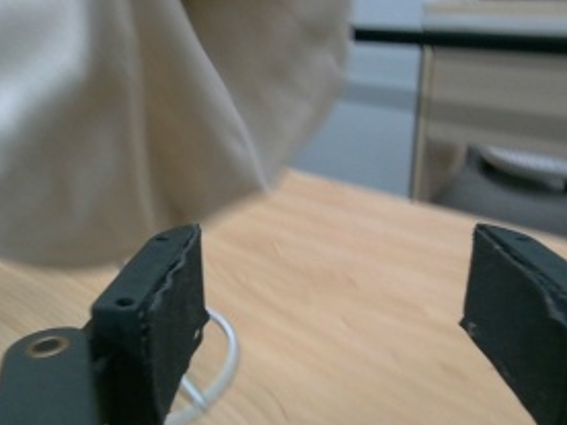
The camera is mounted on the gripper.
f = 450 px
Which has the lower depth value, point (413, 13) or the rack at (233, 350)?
The rack at (233, 350) is the nearer one.
